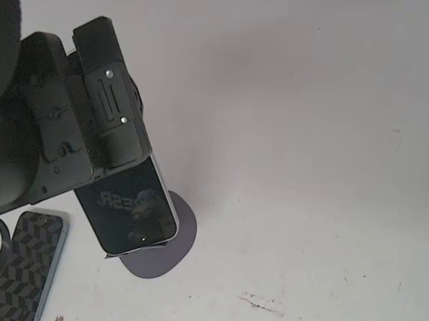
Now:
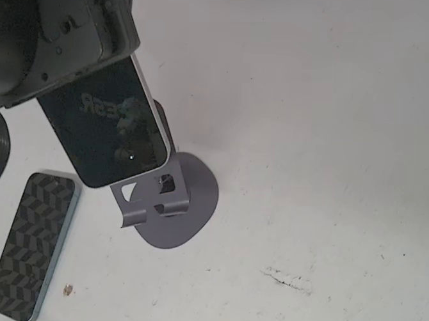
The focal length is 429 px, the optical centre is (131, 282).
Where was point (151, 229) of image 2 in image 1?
[135, 260]
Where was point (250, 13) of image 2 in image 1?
[217, 62]
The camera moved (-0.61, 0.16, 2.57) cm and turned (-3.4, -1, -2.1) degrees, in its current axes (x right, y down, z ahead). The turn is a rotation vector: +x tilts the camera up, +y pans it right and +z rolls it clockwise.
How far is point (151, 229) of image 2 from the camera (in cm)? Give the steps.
In image 1: (135, 260)
Lens distortion: small
Corrected for the turn = (135, 260) rotated by (3.4, 1, 2.1) degrees = (144, 235)
Parallax in x = 144 - 151 = -7 px, too small to triangulate
Depth by eye ≈ 39.4 cm
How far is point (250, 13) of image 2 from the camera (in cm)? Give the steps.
In image 1: (217, 62)
Lens distortion: small, but non-square pixels can throw off triangulation
Depth by eye ≈ 40.6 cm
